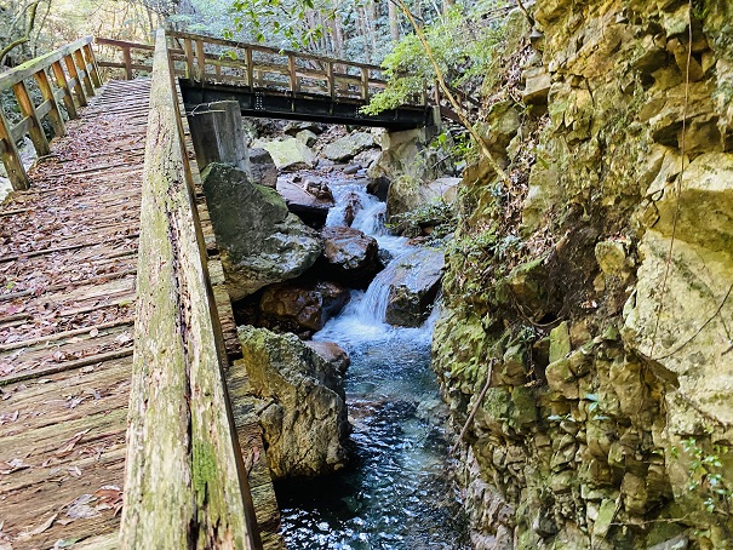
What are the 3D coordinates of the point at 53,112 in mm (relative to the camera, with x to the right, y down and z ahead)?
(-4840, -2523, 7660)

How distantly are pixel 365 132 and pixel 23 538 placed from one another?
22405 millimetres

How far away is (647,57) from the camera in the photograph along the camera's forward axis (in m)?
3.40

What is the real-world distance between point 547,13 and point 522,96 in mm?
861

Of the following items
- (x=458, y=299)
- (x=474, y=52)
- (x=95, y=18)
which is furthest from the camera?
(x=95, y=18)

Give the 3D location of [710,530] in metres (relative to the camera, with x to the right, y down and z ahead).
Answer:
(1.99, 1.48, 2.87)

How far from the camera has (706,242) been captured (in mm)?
3059

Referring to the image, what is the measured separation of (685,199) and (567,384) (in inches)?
64.5

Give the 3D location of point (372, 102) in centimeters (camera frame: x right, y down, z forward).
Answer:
(15, -423, 1212)

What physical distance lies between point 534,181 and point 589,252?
1.15 metres

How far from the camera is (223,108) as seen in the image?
11.3m

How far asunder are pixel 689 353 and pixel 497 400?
1.96m

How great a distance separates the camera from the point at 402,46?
31.6ft

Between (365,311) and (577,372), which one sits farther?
(365,311)

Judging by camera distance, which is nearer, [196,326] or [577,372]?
[196,326]

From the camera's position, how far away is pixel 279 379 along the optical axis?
6457 millimetres

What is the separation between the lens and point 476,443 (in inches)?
203

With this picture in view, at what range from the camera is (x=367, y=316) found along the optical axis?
11281 mm

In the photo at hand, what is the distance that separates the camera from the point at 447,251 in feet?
22.0

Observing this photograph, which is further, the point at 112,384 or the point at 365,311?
the point at 365,311

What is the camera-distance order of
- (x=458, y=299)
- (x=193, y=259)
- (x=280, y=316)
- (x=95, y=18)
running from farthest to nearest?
1. (x=95, y=18)
2. (x=280, y=316)
3. (x=458, y=299)
4. (x=193, y=259)

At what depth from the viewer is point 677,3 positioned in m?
3.09

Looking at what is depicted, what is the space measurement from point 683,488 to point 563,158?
292cm
